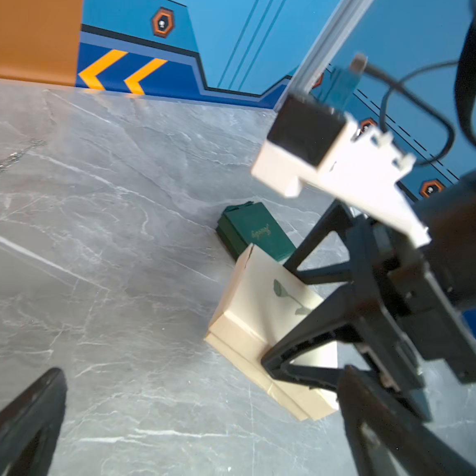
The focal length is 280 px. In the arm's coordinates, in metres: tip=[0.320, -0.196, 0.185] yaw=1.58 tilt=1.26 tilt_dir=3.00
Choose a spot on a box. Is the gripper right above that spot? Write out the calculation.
Box: at (265, 303)
Where the gripper would land: (106, 447)
Error right in the image ≈ 0.071 m
Error up in the image ≈ 0.067 m
Image right, in the arm's axes = (cos(yaw), sin(yaw)) = (cos(1.58), sin(1.58)) = (-0.009, 1.000)
Image up, in the arm's axes = (-sin(yaw), cos(yaw)) = (-1.000, -0.009)
Move = error right * image right + error up * image up = 0.071 * (-0.009, 1.000) + 0.067 * (-1.000, -0.009) = (-0.068, 0.070) m
Goal = tip + move = (0.320, -0.196) + (-0.068, 0.070) = (0.252, -0.126) m
Distance to move = sqrt((-0.068)^2 + 0.070^2) = 0.098 m
Lined up (within 0.02 m)? 0.098 >= 0.02, so no
